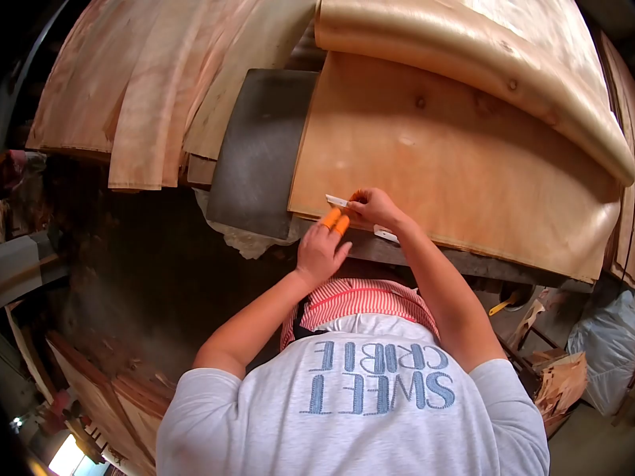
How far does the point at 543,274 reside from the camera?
0.517 meters

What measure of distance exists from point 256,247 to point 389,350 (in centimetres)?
102.5

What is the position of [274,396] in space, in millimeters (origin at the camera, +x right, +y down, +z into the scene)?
(-44, 147, 191)

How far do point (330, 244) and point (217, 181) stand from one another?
31.4 cm

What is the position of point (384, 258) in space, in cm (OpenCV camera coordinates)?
(14.8, 4.4, 52.4)

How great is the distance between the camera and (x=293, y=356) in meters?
0.238

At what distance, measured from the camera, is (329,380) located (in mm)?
196

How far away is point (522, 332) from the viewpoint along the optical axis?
1266 millimetres

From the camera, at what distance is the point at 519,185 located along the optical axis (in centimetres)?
45.8

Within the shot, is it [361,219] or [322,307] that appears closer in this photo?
[322,307]

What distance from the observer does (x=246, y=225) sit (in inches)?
21.15

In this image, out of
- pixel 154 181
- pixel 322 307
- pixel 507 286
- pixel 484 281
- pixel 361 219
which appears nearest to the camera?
pixel 322 307

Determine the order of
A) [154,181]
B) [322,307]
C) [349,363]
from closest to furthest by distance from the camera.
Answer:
1. [349,363]
2. [322,307]
3. [154,181]

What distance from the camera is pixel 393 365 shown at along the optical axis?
0.209 meters

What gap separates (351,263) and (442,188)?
0.405 meters

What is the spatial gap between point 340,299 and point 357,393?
0.795 ft

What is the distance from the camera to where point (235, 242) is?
3.781 feet

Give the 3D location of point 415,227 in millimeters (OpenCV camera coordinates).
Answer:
(163, -18, 387)

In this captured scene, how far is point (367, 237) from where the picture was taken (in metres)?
0.515

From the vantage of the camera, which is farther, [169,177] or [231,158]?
[169,177]

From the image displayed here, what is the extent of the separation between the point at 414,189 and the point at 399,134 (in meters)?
0.123

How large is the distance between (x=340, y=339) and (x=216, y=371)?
6.36 inches

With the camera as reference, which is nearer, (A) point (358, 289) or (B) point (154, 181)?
(A) point (358, 289)
